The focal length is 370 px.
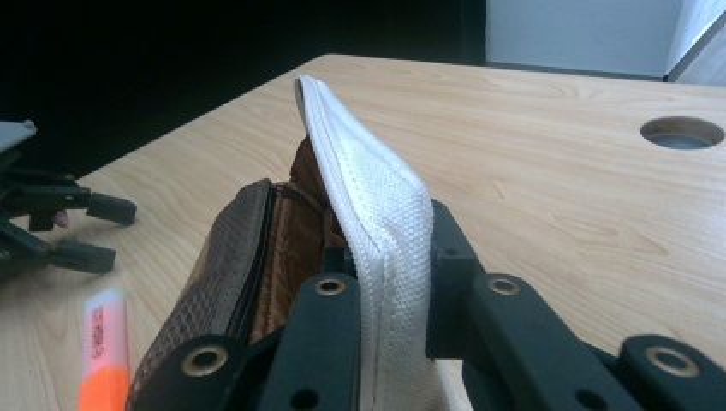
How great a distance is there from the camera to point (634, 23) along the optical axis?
1.381m

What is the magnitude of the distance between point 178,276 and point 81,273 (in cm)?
11.0

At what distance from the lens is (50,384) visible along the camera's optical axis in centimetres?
23.6

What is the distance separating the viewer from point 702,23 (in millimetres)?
1517

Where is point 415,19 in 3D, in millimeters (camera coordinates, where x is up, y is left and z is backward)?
(656, -189, -1300)

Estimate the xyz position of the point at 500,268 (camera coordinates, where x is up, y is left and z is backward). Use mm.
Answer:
(-37, -84, -224)

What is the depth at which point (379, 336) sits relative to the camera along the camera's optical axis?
80 mm

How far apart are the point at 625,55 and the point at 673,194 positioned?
5.212 feet

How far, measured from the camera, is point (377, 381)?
0.270 feet

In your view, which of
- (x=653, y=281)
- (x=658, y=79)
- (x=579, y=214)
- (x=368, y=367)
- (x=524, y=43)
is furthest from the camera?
(x=524, y=43)

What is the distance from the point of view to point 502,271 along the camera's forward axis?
0.730ft

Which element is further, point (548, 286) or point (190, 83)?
point (190, 83)

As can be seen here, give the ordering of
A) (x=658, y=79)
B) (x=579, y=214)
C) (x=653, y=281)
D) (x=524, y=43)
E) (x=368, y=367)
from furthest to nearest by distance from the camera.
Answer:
(x=524, y=43)
(x=658, y=79)
(x=579, y=214)
(x=653, y=281)
(x=368, y=367)

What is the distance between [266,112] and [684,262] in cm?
47.7

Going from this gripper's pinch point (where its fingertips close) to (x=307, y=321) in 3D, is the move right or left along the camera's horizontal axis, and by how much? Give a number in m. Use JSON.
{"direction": "left", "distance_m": 0.018}

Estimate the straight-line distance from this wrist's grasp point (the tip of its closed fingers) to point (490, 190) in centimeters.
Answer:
19.2

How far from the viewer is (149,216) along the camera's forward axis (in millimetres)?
373

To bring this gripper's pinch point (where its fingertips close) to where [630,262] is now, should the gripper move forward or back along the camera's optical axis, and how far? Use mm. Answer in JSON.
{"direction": "forward", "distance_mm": 94}

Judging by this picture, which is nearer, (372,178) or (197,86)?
(372,178)

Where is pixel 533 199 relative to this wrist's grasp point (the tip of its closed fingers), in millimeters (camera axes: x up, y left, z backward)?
(13, -114, -152)

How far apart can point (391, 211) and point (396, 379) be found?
38mm

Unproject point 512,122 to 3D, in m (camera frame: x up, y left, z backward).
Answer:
(0.079, -0.143, -0.350)

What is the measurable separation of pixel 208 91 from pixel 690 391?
2.588 feet

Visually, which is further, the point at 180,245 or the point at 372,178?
the point at 180,245

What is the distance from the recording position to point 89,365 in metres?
0.223

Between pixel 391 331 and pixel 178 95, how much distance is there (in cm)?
72.0

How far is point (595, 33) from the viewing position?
4.873 ft
